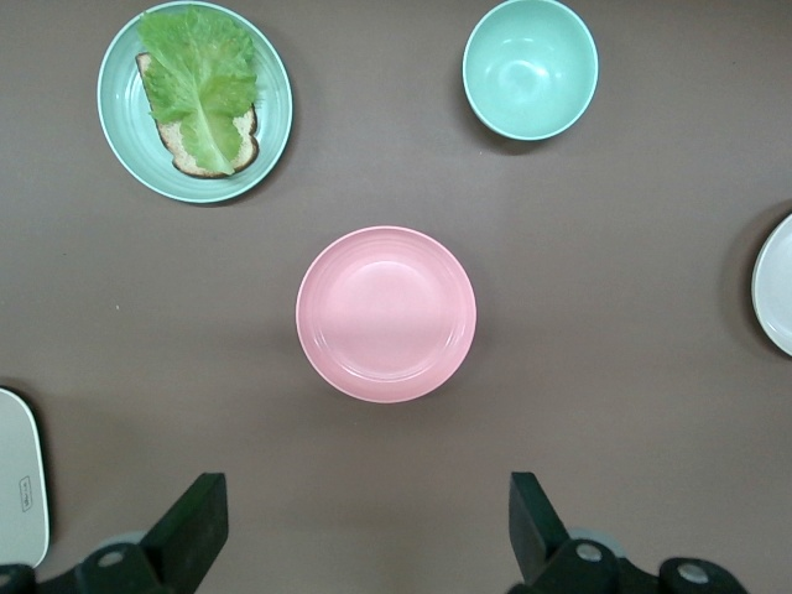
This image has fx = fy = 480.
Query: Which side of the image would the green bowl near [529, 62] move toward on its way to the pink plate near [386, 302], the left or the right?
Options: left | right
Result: left
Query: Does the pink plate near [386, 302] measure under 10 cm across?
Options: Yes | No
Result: No
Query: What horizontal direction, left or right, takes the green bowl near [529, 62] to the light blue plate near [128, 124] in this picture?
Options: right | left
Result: left
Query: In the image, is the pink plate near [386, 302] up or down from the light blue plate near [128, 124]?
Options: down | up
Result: down
